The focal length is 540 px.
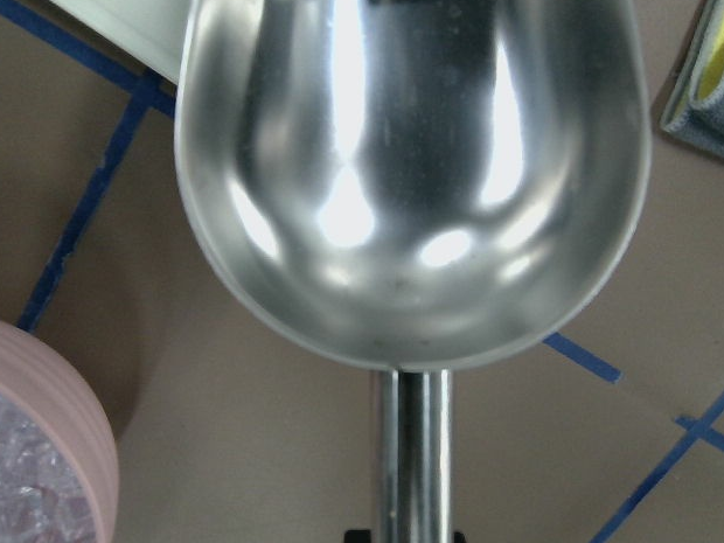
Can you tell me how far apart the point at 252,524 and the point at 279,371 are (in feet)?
0.374

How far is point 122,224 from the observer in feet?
0.965

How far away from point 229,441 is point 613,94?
0.960 ft

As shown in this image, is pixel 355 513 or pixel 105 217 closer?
pixel 105 217

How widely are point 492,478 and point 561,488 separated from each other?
0.162 feet

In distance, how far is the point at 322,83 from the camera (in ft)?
0.405

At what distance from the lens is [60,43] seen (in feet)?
0.873

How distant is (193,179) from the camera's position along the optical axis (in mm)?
127

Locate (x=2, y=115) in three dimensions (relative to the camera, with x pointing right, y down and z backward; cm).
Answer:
(-18.4, -8.0, -27.4)

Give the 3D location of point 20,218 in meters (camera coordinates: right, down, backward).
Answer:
(-0.184, -0.028, -0.290)

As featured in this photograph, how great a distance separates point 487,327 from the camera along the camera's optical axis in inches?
4.71

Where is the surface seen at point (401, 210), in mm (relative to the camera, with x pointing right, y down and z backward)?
(9, -14, -122)

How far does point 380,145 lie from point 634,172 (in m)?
0.062

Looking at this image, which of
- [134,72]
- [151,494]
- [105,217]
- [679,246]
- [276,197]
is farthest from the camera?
[151,494]

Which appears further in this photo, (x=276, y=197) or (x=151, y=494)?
(x=151, y=494)

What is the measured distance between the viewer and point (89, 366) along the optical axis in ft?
1.038

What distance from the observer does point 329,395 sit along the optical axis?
13.08 inches

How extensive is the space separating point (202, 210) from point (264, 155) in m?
0.019

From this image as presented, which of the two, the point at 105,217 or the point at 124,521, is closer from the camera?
the point at 105,217

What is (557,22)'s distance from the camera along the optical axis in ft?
0.416

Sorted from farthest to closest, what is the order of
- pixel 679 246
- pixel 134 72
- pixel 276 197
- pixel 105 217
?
1. pixel 679 246
2. pixel 105 217
3. pixel 134 72
4. pixel 276 197

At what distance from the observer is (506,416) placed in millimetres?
345
